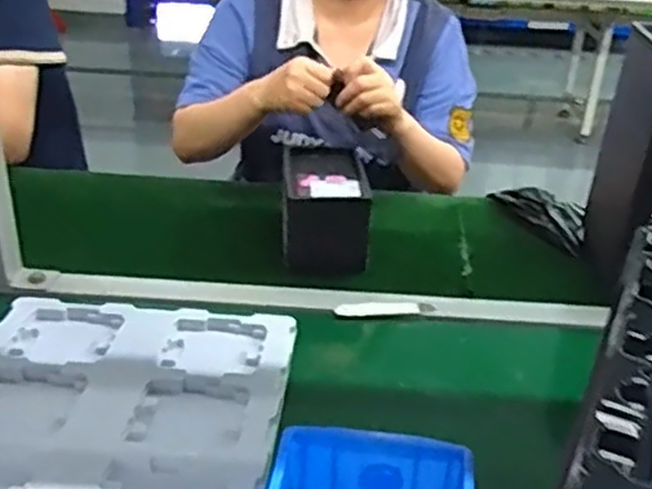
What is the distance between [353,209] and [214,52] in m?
0.483

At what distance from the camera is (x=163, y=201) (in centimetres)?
109.6

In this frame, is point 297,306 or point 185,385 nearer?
point 185,385

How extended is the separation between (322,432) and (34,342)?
339 millimetres

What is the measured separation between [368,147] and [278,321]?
530 millimetres

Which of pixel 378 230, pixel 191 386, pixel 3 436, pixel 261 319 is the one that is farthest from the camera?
pixel 378 230

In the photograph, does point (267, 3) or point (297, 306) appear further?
point (267, 3)

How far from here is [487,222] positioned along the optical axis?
1023 millimetres

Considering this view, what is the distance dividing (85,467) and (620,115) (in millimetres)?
668

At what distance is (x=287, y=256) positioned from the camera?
0.906 m

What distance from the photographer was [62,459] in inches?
22.92

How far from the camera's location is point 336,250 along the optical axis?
0.899 m

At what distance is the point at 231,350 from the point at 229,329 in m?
0.037

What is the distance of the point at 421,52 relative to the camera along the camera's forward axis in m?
1.206

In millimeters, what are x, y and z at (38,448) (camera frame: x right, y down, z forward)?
(-220, 157, 592)

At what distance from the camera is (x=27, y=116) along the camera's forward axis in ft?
3.893

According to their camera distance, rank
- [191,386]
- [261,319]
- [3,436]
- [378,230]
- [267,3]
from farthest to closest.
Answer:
[267,3] > [378,230] > [261,319] > [191,386] > [3,436]

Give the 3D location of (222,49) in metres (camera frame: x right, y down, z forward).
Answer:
(-0.163, -0.308, 1.230)

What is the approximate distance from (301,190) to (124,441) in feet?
1.282

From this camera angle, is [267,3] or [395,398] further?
[267,3]

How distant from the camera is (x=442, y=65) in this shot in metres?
1.201

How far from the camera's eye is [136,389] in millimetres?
662

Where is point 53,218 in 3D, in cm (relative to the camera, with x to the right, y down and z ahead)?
(-36.6, -3.4, 104.8)
